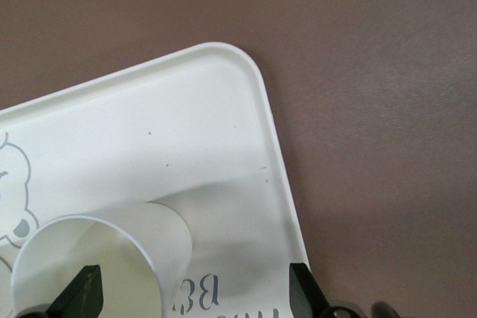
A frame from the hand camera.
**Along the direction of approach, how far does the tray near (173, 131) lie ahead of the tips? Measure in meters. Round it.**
Roughly 0.06 m.

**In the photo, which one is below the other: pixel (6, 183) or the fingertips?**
The fingertips.

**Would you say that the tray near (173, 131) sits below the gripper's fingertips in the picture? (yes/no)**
No.

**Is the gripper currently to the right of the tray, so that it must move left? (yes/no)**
Yes.

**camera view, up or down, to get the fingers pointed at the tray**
Up.

